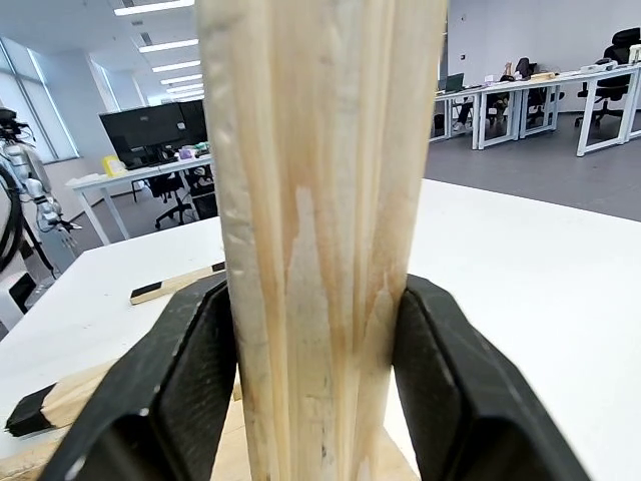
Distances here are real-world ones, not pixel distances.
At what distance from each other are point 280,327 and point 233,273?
0.63 inches

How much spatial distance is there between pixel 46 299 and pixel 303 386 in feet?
1.661

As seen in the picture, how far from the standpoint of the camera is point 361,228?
6.1cm

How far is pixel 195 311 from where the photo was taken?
0.065m

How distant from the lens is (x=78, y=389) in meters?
0.207

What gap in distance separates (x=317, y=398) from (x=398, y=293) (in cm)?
3.3

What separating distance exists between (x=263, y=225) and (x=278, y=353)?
3.1 centimetres

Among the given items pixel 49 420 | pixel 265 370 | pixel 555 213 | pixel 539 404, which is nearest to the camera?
pixel 539 404

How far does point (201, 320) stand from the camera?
64 millimetres

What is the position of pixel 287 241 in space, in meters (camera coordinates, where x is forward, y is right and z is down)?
(0.061, -0.006, -0.004)

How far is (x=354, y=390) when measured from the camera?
3.05 inches

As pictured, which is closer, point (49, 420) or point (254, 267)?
point (254, 267)

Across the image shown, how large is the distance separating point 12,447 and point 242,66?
28.7 centimetres

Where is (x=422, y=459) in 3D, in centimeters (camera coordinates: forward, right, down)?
(6.3, 2.2, 4.1)

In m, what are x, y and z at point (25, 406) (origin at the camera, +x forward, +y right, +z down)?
(0.201, -0.195, 0.098)

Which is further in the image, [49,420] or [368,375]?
[49,420]

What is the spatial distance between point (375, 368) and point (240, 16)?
7.7 cm

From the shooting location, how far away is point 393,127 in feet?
0.188

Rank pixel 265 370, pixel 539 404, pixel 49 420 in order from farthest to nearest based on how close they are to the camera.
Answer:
pixel 49 420 > pixel 265 370 > pixel 539 404

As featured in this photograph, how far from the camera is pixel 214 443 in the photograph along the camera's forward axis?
2.78 inches

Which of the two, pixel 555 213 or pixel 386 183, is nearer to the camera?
pixel 386 183

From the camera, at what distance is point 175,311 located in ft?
0.218

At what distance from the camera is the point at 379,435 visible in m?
0.092
